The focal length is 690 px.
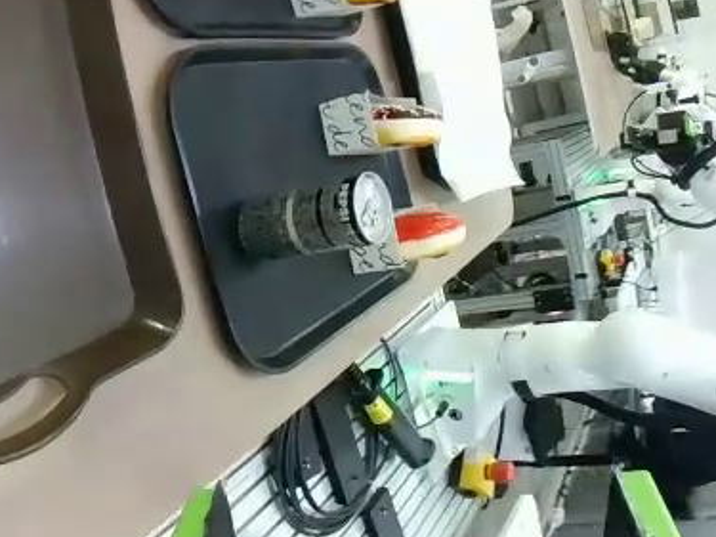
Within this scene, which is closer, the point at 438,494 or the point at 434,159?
the point at 434,159

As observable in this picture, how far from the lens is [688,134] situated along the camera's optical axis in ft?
3.22

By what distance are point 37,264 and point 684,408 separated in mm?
908

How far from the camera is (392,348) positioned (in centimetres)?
105.0

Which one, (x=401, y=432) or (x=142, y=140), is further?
(x=401, y=432)

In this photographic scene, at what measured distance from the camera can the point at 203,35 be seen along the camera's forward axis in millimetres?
522

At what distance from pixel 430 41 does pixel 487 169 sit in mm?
212

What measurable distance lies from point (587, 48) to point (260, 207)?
256.3cm

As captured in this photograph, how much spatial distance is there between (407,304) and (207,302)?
32.5 cm

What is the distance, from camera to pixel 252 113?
56.8cm

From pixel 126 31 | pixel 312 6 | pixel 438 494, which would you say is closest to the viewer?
pixel 126 31

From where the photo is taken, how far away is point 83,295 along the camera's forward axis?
395mm

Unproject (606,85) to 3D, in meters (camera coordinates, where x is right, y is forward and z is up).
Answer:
(1.082, 2.838, 0.823)

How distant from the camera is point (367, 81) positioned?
2.468 ft

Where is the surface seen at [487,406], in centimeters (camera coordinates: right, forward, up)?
(21.4, 111.5, -22.9)

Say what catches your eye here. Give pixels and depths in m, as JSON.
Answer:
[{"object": "trays", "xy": [230, 132], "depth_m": 0.540}]

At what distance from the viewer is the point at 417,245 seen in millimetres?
662

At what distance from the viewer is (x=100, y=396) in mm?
401
